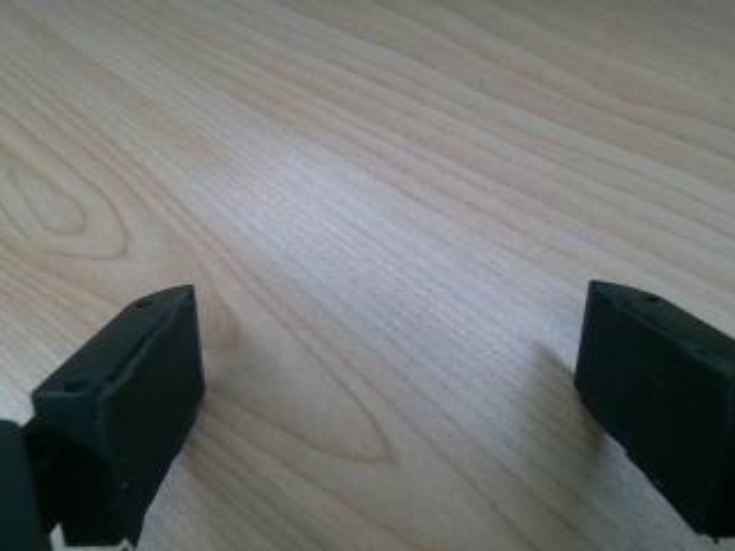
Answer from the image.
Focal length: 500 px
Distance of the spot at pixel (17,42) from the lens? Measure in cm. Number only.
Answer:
15.3
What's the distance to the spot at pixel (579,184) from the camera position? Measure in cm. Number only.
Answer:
13.2
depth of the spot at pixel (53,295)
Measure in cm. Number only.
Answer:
11.1
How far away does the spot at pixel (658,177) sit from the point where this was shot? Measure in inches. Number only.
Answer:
5.3
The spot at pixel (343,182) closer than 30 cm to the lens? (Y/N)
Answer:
Y.
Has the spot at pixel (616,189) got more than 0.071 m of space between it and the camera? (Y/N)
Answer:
Y.
